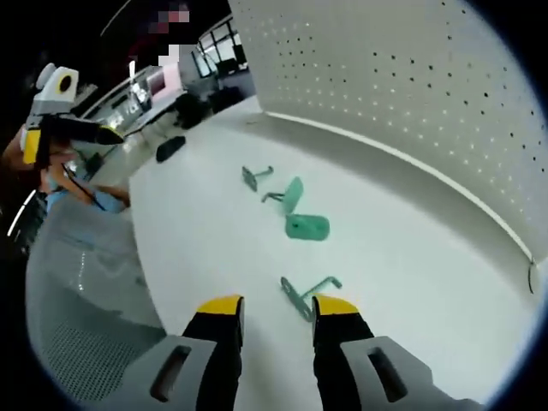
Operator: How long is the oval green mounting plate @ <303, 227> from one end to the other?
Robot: 1.7 inches
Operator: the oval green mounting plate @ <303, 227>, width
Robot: 0.9 inches
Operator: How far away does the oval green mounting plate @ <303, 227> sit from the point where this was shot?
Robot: 7.0 inches
